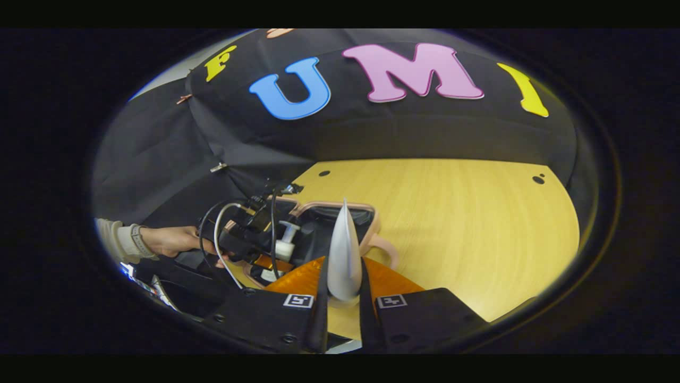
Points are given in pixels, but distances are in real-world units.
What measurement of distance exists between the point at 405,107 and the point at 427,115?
3.43 inches

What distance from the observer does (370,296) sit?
82 mm

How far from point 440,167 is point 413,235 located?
14.16 inches

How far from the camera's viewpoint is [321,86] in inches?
17.36

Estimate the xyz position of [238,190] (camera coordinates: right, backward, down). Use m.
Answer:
(-0.578, -0.774, -0.091)

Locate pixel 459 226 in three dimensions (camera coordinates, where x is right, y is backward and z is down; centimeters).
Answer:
(29.3, -30.6, 6.3)

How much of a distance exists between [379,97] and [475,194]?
1.605 ft

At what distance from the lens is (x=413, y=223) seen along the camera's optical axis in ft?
1.230

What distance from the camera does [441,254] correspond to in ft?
0.901

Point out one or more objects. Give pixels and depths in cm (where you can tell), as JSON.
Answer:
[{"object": "pink suitcase", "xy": [329, 204]}, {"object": "yellow wooden table", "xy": [468, 223], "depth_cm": 30.1}, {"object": "pale tube", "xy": [344, 250]}, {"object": "pump bottle", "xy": [287, 242]}]

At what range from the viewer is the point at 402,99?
396mm

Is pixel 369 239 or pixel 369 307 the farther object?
pixel 369 239

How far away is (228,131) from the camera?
20.44 inches

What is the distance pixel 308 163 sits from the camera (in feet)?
2.701

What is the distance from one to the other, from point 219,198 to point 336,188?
0.699m

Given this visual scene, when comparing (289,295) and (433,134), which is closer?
(289,295)

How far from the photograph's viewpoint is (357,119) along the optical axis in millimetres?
543

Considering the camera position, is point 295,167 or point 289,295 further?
point 295,167
